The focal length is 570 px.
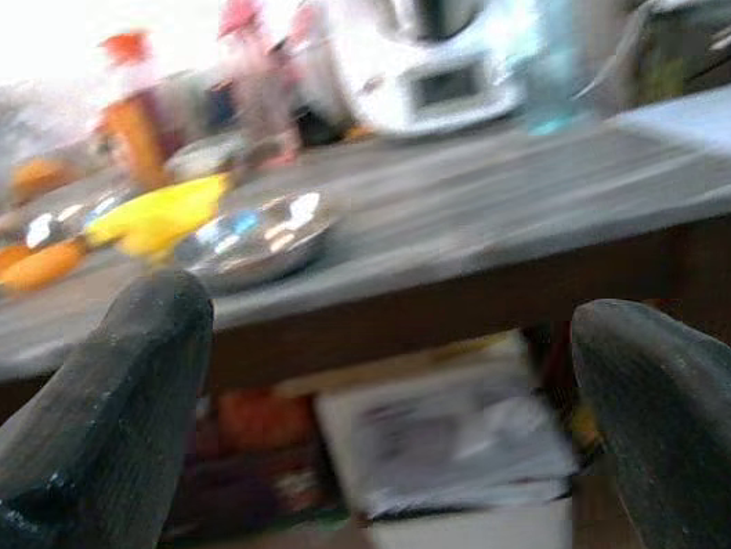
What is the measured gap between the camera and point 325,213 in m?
0.497

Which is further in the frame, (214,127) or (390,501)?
(214,127)

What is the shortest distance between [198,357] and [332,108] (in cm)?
92.5

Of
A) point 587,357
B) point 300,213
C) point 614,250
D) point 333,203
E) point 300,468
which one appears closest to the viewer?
point 587,357

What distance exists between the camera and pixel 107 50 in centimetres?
84.9

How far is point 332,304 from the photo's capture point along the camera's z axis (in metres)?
0.420

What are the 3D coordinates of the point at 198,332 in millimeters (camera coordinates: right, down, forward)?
(-27, 9, 89)

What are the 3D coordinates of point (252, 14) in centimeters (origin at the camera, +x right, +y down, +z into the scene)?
(-16.7, -38.1, 81.2)

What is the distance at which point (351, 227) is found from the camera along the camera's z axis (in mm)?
514

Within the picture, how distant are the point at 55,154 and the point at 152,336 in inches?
39.78

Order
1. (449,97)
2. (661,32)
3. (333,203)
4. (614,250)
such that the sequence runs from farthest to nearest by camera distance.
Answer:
(661,32), (449,97), (333,203), (614,250)

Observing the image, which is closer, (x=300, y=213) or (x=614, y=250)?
(x=614, y=250)

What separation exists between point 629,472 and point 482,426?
33.08 inches

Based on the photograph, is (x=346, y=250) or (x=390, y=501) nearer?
(x=346, y=250)

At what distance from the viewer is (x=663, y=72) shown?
2.975ft

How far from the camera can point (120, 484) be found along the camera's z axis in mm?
63

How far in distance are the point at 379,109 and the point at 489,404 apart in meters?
0.496

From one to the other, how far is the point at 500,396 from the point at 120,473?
2.980 feet

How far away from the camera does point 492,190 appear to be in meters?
0.520

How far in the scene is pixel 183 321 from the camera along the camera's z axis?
82 mm

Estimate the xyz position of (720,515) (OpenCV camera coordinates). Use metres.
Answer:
(0.041, 0.028, 0.065)

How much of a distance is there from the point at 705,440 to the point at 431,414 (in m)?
0.896

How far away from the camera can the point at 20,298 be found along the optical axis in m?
0.562
